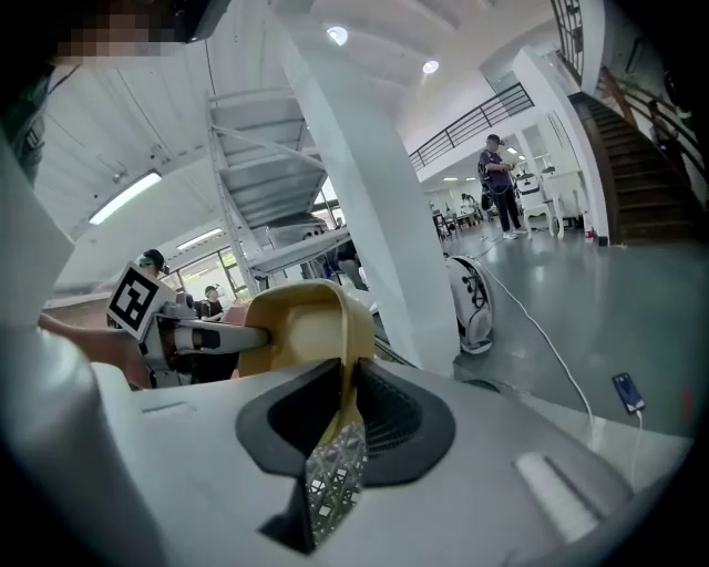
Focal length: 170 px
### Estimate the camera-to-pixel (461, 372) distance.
roughly 0.575 metres

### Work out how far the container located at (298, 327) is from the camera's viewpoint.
roughly 0.173 metres

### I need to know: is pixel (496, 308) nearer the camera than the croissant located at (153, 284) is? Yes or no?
croissant not found

